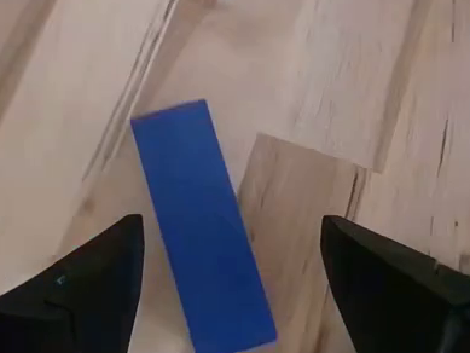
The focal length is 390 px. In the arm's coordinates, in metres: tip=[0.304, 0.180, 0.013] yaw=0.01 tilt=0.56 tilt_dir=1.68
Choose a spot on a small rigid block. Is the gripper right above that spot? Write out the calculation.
Small rigid block: pixel (203, 227)
Where the gripper would land: (242, 231)
Error right in the picture ≈ -0.012 m
Error up in the picture ≈ 0.001 m
Picture right, in the arm's axes = (cos(yaw), sin(yaw)) = (cos(0.01), sin(0.01)) = (1.000, 0.010)
Picture up, in the arm's axes = (-sin(yaw), cos(yaw)) = (-0.010, 1.000)
Move = error right × picture right + error up × picture up = -0.012 × (1.000, 0.010) + 0.001 × (-0.010, 1.000) = (-0.012, 0.001) m
Goal = tip + move = (0.304, 0.180) + (-0.012, 0.001) = (0.292, 0.181) m
Distance to move = √((-0.012)² + 0.001²) = 0.012 m
Lined up (within 0.02 m)? 0.012 < 0.02, so yes
